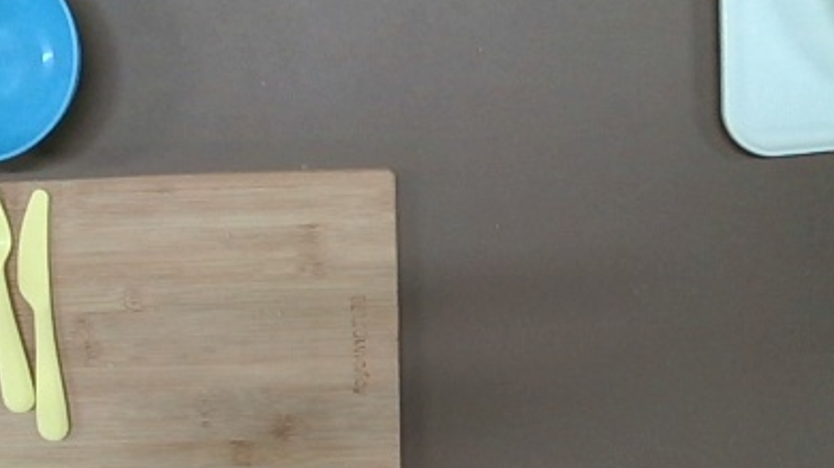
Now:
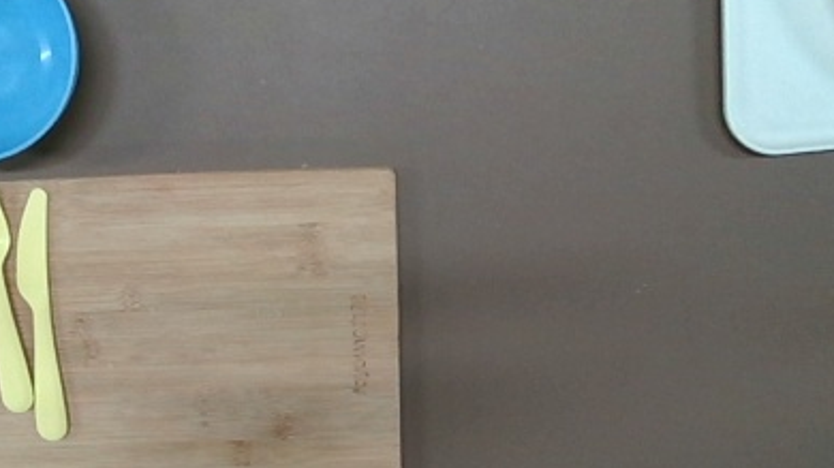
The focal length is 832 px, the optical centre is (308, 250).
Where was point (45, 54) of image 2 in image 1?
[47, 56]
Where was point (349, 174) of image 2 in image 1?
[349, 175]
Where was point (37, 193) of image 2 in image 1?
[39, 194]
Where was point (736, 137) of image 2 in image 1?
[735, 139]
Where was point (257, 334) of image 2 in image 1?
[258, 335]
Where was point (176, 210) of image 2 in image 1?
[177, 211]
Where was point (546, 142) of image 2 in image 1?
[545, 143]
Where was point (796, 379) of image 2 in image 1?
[794, 379]
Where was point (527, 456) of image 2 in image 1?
[526, 456]
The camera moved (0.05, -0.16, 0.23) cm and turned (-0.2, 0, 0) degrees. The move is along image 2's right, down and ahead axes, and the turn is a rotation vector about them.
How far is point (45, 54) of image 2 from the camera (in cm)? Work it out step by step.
Match in image 1: (47, 56)
Lens distortion: small
Corrected for the turn = (47, 56) rotated by (0.2, 0, 0) degrees = (47, 53)
Disparity in x = 47 − 45 = 2 px, too small to triangulate
Estimated depth ≈ 53.4 cm
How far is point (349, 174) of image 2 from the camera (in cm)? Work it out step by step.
Match in image 1: (349, 175)
Lens distortion: small
Corrected for the turn = (349, 175) rotated by (0.2, 0, 0) degrees = (349, 172)
Disparity in y = 172 − 174 = -2 px, too small to triangulate
Estimated depth ≈ 54.0 cm
